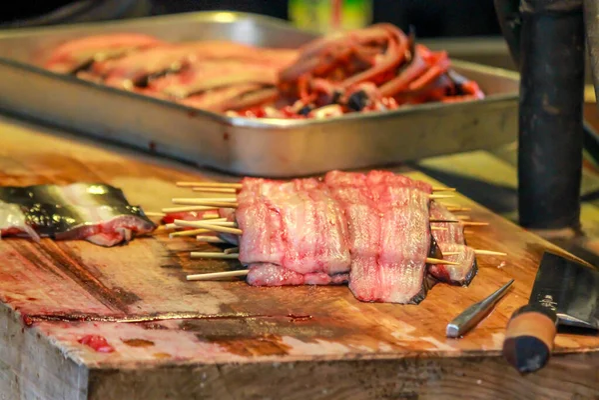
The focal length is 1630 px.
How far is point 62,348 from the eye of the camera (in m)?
3.71

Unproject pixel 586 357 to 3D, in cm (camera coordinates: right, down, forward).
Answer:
(70, 38, 398)

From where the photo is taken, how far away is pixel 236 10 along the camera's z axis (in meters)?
13.6

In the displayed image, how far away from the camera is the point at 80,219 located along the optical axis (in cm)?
507

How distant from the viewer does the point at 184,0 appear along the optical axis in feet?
41.9

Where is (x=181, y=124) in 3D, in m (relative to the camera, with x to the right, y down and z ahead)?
(-0.48, -0.30, 6.58)

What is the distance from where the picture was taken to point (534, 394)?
3993mm

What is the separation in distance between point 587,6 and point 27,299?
6.14 ft

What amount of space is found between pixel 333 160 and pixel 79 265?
187 centimetres

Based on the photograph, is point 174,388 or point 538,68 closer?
point 174,388

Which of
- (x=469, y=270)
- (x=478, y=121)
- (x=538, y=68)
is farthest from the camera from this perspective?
(x=478, y=121)

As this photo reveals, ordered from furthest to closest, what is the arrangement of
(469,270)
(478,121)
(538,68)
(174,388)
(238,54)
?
(238,54)
(478,121)
(538,68)
(469,270)
(174,388)

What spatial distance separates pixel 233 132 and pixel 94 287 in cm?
183

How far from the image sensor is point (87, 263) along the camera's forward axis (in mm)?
4779

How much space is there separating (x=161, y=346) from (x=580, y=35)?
2342 millimetres

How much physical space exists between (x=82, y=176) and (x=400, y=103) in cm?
166

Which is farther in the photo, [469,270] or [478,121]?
[478,121]

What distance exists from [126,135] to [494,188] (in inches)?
62.3

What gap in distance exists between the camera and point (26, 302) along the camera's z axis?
4.18 meters

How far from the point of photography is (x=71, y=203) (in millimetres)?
5245

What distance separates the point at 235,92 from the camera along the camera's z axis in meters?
7.20

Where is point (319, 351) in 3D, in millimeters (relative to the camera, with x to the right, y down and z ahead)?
(48, 353, 3811)

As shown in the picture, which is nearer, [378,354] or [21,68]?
[378,354]
